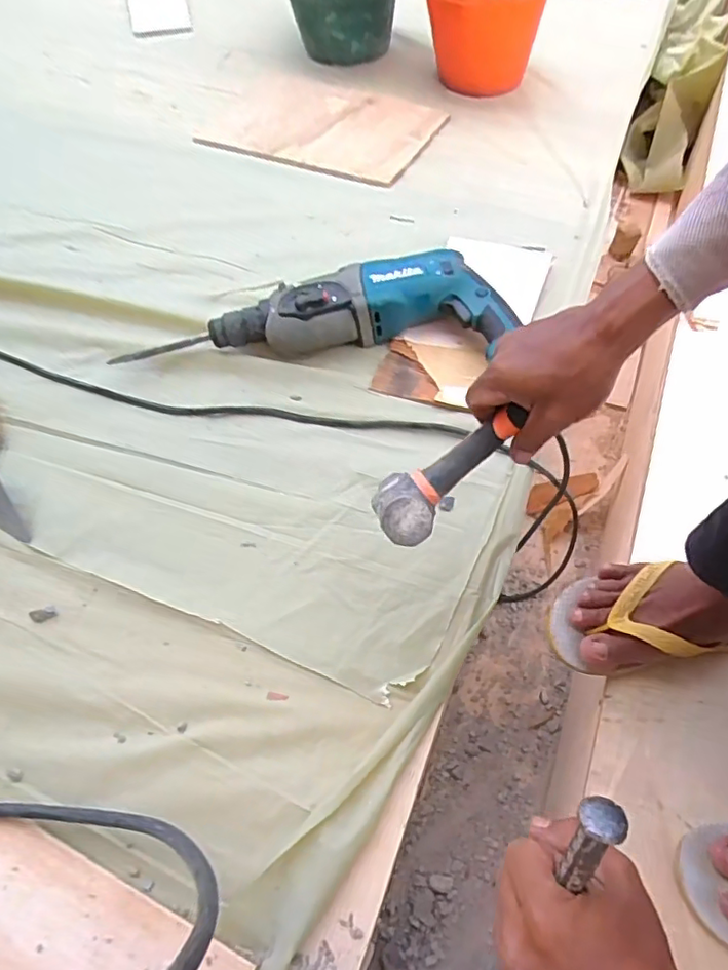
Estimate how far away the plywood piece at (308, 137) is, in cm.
105.2
